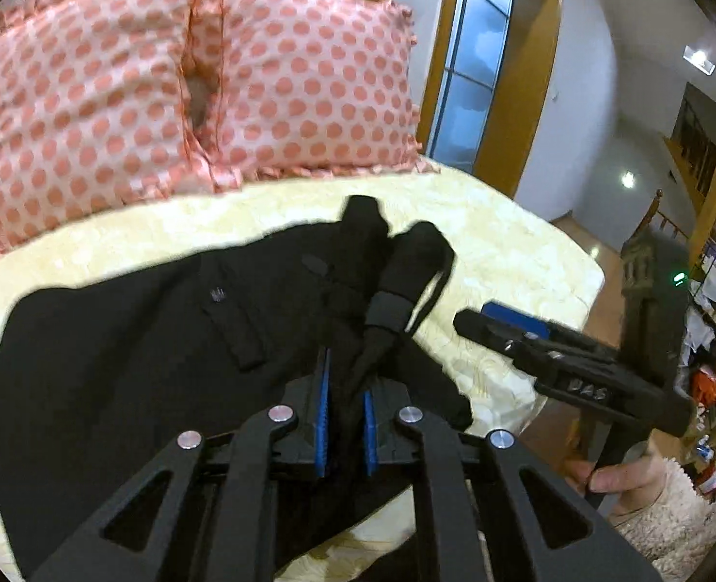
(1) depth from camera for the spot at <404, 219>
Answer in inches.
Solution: 14.8 in
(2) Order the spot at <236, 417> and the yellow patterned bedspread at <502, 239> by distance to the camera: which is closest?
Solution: the spot at <236, 417>
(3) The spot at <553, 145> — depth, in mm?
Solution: 1483 mm
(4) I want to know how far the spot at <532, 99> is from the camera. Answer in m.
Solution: 1.135 m
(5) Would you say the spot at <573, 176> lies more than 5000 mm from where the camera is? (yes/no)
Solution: no
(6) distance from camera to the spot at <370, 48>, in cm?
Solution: 38.8 cm
